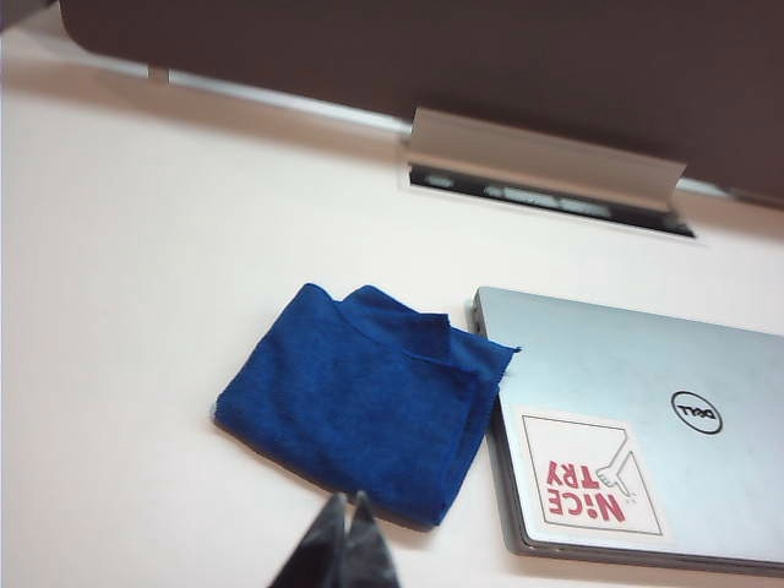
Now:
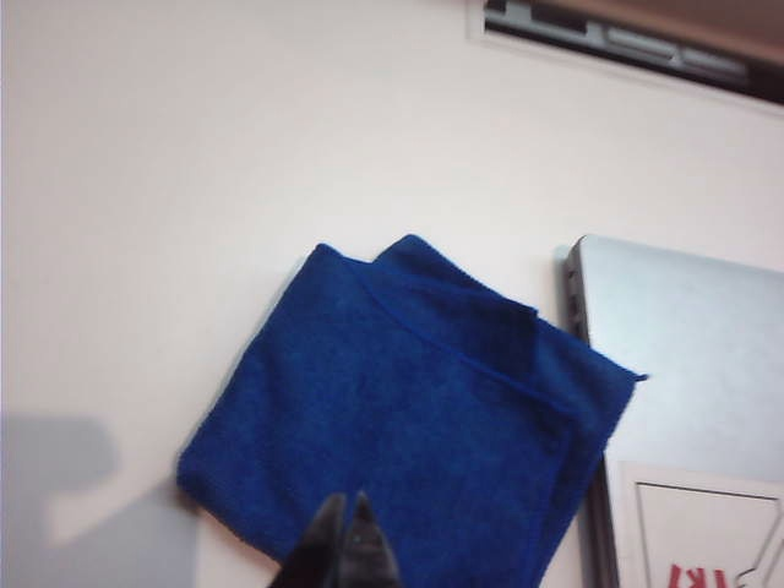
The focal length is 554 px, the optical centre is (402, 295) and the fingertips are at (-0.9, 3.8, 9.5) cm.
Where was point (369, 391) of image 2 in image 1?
[340, 367]
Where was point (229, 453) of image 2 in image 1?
[250, 392]
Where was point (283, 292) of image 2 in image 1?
[284, 308]
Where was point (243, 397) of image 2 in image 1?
[258, 364]
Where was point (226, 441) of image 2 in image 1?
[248, 385]
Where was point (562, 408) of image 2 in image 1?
[468, 370]
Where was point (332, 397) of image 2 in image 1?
[316, 368]
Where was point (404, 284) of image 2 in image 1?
[362, 313]
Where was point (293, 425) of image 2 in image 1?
[292, 379]
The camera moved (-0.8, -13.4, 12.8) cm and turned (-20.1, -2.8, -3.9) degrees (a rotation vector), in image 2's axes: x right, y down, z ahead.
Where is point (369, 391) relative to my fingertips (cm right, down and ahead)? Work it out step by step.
In image 1: (340, 367)
Lens distortion: small
Without the rotation = (340, 367) rotated by (20.1, 2.8, 3.9) degrees = (369, 167)
Disparity in y = 167 - 391 = -224 px
Pixels from centre = 167 - 295 = -128 px
Depth = (focal length × move down - pixels from centre × move ahead) / disparity = (554 × (-13.4) - (-128) × 12.8) / (-224) = (-7423.6 - (-1638.4)) / (-224) = -5785.2 / (-224) = 25.8 cm
Right of the camera = (x - centre x) × depth / focal length = (369 - 402) × 25.8 / 554 = -1.5 cm
Down from the camera = (y - centre y) × depth / focal length = (391 - 295) × 25.8 / 554 = 4.5 cm
From the fingertips = (right, down, depth) - fingertips = (-1.5, 4.5, 25.8) - (-0.9, 3.8, 9.5) = (-0.6, 0.7, 16.3) cm
Between the fingers? no
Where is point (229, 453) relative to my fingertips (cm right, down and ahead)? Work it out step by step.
In image 1: (250, 392)
Lens distortion: small
Without the rotation = (250, 392) rotated by (20.1, 2.8, 3.9) degrees = (279, 186)
Disparity in y = 186 - 453 = -267 px
Pixels from centre = 186 - 295 = -109 px
Depth = (focal length × move down - pixels from centre × move ahead) / disparity = (554 × (-13.4) - (-109) × 12.8) / (-267) = (-7423.6 - (-1395.2)) / (-267) = -6028.4 / (-267) = 22.6 cm
Right of the camera = (x - centre x) × depth / focal length = (229 - 402) × 22.6 / 554 = -7.1 cm
Down from the camera = (y - centre y) × depth / focal length = (453 - 295) × 22.6 / 554 = 6.4 cm
From the fingertips = (right, down, depth) - fingertips = (-7.1, 6.4, 22.6) - (-0.9, 3.8, 9.5) = (-6.2, 2.6, 13.1) cm
Between the fingers? no
